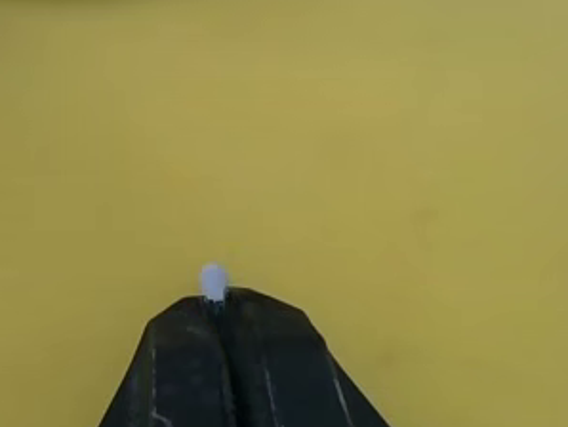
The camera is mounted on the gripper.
Report the depth value at the spot at pixel (225, 4).
(A) 163 millimeters (B) 95 millimeters
(A) 163 millimeters
Is distance camera to the spot at pixel (82, 10) smaller than 240 millimeters?
(A) Yes (B) No
(A) Yes
Estimate the distance from the camera to the match at (210, 279).
(A) 222 millimeters (B) 112 millimeters
(B) 112 millimeters
distance camera the spot at pixel (342, 180)
(A) 63 millimeters (B) 132 millimeters
(B) 132 millimeters
Estimate depth: the spot at pixel (273, 119).
(A) 84 millimeters (B) 140 millimeters
(B) 140 millimeters
What's the distance from my viewpoint to the spot at pixel (281, 113)?
(A) 372 millimeters (B) 142 millimeters (C) 87 millimeters (D) 229 millimeters
(B) 142 millimeters
